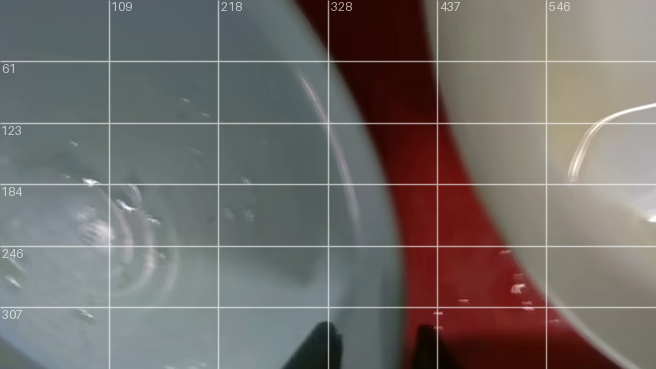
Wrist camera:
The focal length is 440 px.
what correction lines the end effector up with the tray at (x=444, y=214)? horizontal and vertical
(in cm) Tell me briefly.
About 1.6 cm to the right and 2.4 cm up.
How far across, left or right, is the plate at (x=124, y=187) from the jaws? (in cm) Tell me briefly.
Maybe 6.6 cm to the left.
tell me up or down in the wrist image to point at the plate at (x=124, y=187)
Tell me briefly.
It's up.
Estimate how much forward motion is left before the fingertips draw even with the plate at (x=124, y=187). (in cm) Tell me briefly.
Approximately 3.1 cm.
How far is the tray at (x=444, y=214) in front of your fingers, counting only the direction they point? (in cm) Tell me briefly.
About 1.6 cm, forward only.
